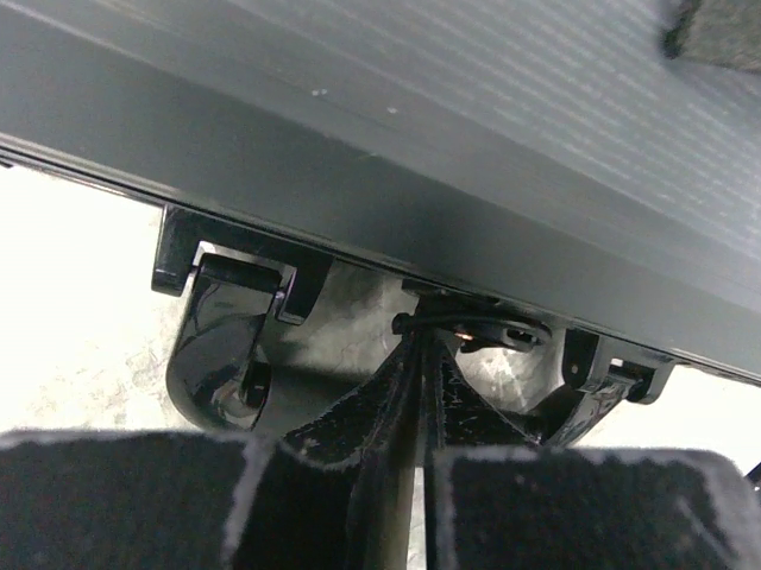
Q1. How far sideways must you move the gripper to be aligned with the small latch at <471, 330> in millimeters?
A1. right: 13 mm

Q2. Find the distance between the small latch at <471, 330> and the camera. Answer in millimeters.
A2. 135 mm

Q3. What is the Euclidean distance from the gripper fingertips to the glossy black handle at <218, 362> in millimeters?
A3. 55 mm

